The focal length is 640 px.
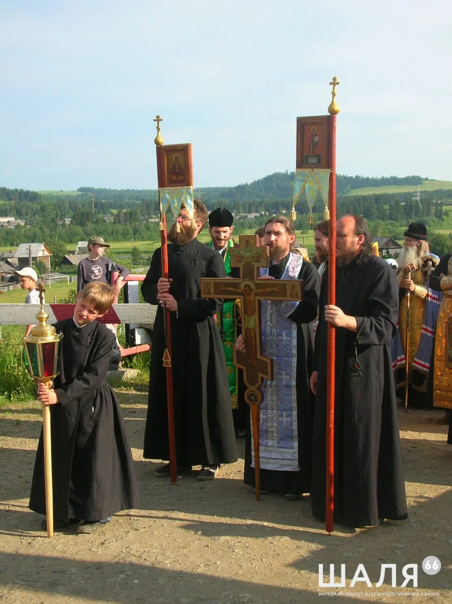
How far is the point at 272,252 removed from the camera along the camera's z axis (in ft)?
16.3

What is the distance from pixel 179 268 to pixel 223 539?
2186 mm

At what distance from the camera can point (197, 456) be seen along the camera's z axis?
5.28 meters

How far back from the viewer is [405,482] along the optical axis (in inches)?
201

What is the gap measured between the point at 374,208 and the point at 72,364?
43.6 metres

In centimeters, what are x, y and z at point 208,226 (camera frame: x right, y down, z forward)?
(-18, -79, 675)

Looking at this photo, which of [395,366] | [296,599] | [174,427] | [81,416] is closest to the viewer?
[296,599]

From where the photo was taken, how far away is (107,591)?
357 cm

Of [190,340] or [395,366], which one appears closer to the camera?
[190,340]

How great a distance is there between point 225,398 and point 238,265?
1288 millimetres

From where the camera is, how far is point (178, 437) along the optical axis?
5.36 metres

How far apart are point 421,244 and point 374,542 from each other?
161 inches

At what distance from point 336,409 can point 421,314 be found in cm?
349

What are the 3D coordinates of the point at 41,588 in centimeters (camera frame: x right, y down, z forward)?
(-104, 161, 362)

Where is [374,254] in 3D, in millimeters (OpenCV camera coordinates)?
(1008, -320, 4379)

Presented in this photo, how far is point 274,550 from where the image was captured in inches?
157

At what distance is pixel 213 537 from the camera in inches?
166

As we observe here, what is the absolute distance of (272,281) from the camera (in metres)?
4.54

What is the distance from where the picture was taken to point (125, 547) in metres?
4.09

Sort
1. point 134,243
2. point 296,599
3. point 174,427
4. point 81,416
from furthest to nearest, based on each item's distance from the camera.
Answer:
point 134,243
point 174,427
point 81,416
point 296,599

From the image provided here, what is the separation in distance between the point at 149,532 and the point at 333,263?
2.16 metres

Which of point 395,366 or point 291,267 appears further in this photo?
point 395,366

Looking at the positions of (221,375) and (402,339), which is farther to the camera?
(402,339)
